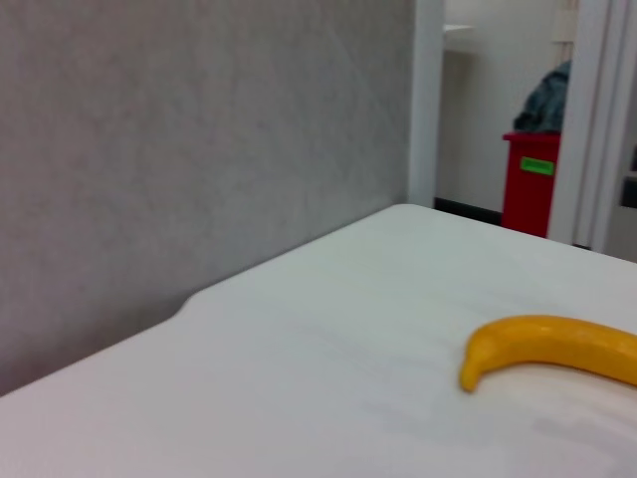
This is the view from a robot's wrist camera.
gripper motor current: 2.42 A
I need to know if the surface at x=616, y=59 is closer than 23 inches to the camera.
No.

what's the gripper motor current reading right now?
it's 2.42 A

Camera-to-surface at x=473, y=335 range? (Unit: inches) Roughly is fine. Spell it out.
Twenty-one inches.

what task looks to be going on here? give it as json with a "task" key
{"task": "unclear, possibly reaching for the object on the table"}

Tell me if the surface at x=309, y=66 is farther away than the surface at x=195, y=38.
Yes.

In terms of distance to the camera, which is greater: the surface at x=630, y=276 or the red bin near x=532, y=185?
The red bin near x=532, y=185.

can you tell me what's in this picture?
a yellow banana lies on a white table beside a grey panel, with a red bin with something dark on top in the background.

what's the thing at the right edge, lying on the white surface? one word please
banana

